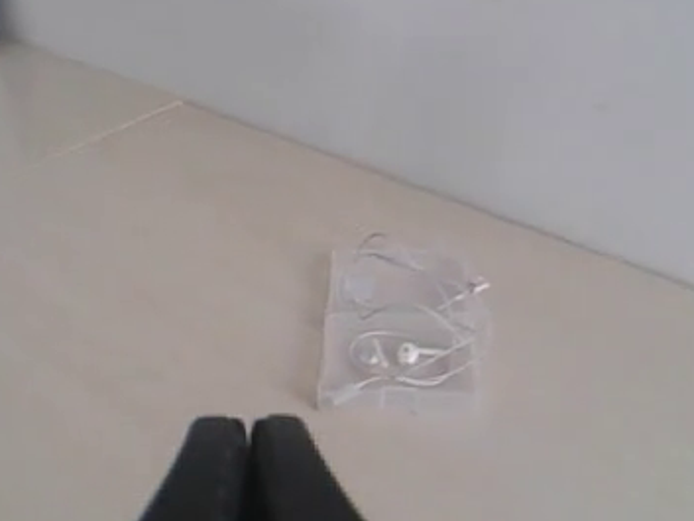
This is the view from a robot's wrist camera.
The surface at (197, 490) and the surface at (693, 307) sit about 28.1 inches from each other.
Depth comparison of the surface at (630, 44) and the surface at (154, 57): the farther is the surface at (154, 57).
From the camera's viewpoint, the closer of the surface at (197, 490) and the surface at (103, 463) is the surface at (197, 490).
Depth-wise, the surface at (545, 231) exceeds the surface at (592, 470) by 9.1 inches.
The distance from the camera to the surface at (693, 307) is 29.7 inches.
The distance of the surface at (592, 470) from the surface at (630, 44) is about 12.0 inches.
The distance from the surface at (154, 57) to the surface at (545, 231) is 21.4 inches.
